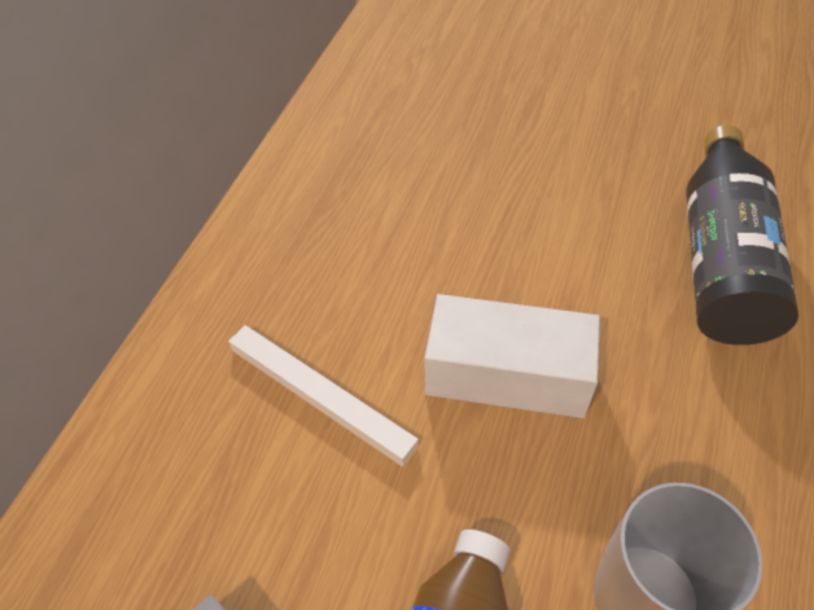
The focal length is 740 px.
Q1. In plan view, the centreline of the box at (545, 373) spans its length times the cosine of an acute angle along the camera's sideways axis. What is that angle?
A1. 10 degrees.

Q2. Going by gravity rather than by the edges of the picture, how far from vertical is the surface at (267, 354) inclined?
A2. 90 degrees.

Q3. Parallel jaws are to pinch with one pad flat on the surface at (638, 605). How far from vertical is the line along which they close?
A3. 90 degrees.

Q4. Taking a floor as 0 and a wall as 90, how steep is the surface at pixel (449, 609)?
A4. 12 degrees.

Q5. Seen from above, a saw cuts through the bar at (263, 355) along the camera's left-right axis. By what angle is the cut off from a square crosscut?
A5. 52 degrees.

